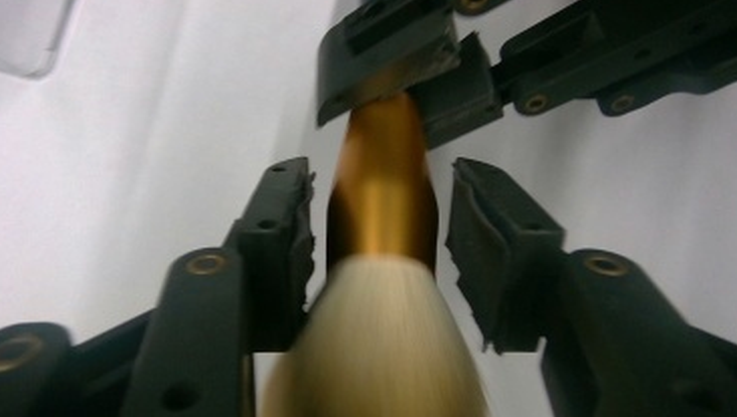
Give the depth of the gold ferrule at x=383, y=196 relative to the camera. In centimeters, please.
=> 8.4 cm
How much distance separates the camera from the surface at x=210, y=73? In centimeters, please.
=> 17.3 cm
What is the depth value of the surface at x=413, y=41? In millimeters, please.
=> 87 mm
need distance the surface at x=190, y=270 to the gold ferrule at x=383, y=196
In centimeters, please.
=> 3.7 cm
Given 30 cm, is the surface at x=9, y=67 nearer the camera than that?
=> yes
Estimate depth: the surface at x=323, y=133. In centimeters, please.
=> 17.2 cm
